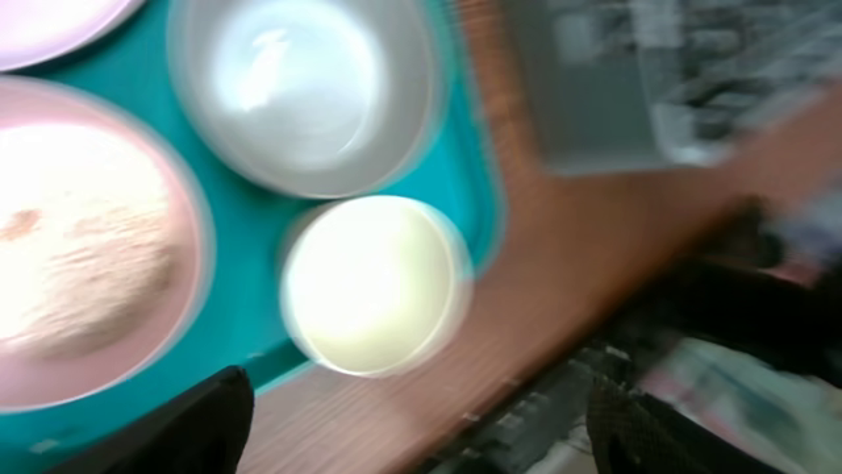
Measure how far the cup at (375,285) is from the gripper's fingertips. 9.9 centimeters
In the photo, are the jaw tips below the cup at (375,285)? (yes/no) yes
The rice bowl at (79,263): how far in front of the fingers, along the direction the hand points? 9.2 centimeters
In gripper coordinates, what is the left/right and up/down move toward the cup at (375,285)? 2.0 centimeters to the left; 3.1 centimeters down
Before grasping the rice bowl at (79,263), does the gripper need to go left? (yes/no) yes
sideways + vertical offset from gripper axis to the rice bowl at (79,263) 15.1 centimeters to the left; 2.0 centimeters down
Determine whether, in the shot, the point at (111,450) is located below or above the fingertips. below
